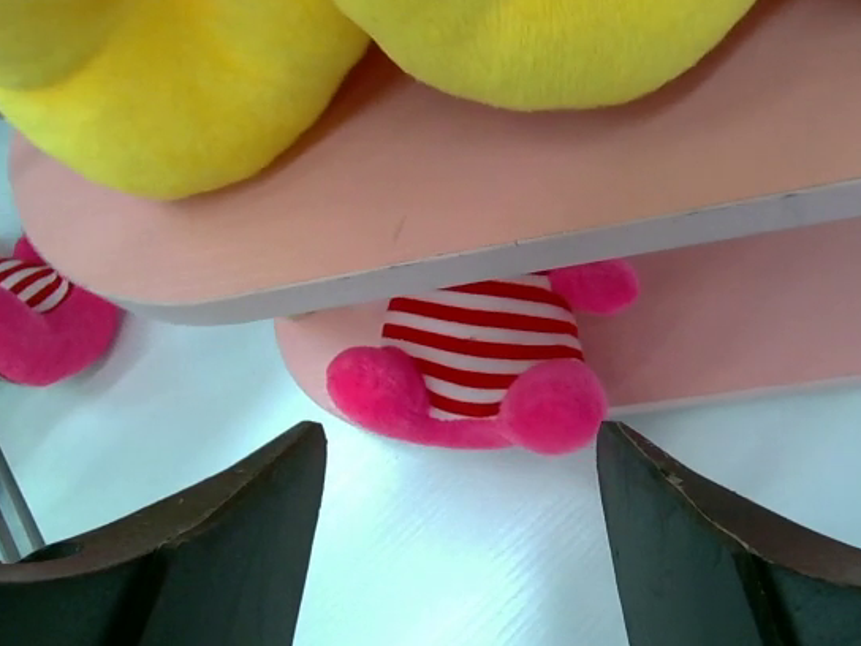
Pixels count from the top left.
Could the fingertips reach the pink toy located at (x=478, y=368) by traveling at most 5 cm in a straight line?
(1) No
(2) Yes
(1)
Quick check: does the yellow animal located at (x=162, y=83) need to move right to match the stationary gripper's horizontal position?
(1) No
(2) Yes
(2)
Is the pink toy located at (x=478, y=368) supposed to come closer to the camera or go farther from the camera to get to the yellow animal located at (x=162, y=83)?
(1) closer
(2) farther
(1)
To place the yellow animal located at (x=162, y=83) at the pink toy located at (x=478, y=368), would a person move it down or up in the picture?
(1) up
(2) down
(2)
